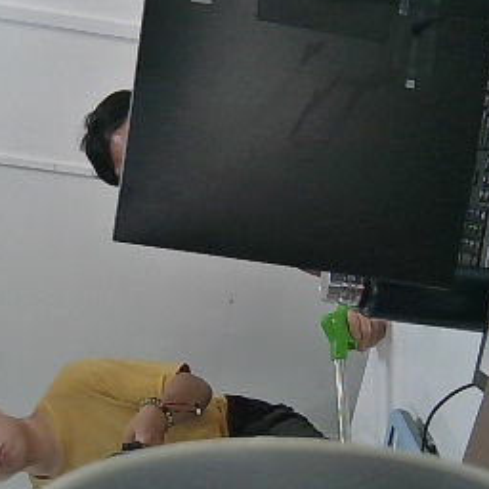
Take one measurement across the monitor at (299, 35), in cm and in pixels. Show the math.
Actual size ≈ 31.3 cm
Edges: (144, 15), (487, 61)
Size in the image = √((487 - 144)² + (61 - 15)²) = 346 px
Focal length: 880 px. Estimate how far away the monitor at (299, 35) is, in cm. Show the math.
Distance = focal length · actual size / size in the image = 880 · 31.3 / 346 = 79.6 cm
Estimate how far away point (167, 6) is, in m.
0.767
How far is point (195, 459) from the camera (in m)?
0.153
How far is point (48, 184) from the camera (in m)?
2.700
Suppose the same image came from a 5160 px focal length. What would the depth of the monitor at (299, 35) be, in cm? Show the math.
Distance = focal length · actual size / size in the image = 5160 · 31.3 / 346 = 466.8 cm
